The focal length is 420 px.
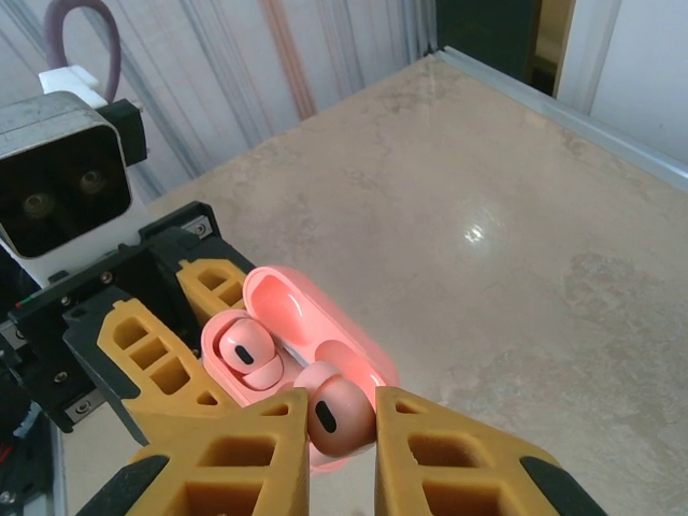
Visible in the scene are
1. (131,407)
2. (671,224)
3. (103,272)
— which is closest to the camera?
(131,407)

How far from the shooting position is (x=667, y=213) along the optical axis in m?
0.447

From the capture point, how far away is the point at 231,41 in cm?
63.5

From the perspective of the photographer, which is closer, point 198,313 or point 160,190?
point 198,313

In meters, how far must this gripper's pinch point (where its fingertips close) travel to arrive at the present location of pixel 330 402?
0.008

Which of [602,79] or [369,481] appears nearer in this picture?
[369,481]

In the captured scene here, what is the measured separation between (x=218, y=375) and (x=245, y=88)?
0.650m

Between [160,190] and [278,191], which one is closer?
[278,191]

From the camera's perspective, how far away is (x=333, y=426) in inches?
3.38

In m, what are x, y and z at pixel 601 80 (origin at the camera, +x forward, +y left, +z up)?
(0.599, -0.371, 0.250)

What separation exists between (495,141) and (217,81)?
1.408 feet

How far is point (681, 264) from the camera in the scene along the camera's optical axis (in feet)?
1.343

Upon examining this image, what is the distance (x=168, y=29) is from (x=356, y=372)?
0.629 metres

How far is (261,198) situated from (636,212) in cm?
46.1

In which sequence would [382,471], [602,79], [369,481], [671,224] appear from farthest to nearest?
[602,79] > [671,224] > [369,481] > [382,471]

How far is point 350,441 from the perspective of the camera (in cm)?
8.6

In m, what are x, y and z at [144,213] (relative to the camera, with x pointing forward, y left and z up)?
(0.187, 0.087, 0.019)

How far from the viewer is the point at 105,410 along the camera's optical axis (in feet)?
1.489

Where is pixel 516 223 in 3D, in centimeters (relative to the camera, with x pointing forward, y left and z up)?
(48.3, -20.0, 3.7)

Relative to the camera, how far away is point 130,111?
0.151 meters

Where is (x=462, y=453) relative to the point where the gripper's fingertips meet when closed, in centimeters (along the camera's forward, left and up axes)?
(-2.2, -2.0, 0.0)

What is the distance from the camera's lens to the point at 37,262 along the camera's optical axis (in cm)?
15.7

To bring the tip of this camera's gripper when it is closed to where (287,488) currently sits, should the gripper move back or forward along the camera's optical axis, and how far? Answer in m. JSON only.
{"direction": "back", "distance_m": 0.037}

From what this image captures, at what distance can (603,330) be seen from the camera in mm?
388

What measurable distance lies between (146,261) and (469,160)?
47.8 cm

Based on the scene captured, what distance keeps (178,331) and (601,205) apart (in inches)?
18.41

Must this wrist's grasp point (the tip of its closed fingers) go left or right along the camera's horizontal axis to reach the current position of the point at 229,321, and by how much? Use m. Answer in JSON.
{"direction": "left", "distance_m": 0.036}
